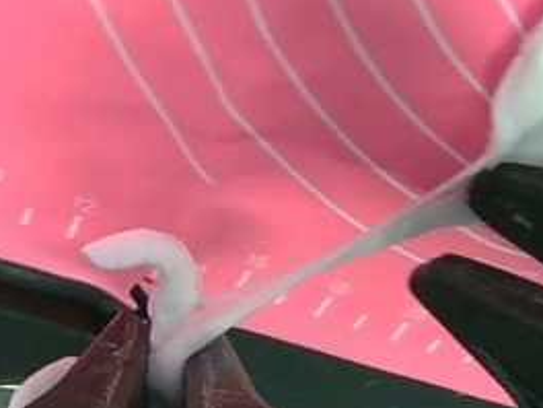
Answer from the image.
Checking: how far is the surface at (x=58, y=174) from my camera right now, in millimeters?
170
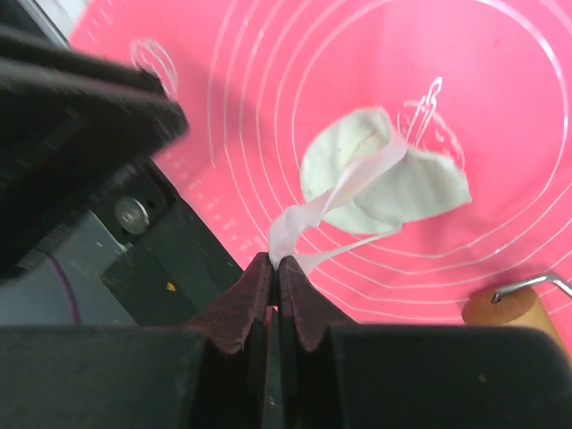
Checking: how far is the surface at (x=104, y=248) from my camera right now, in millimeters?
336
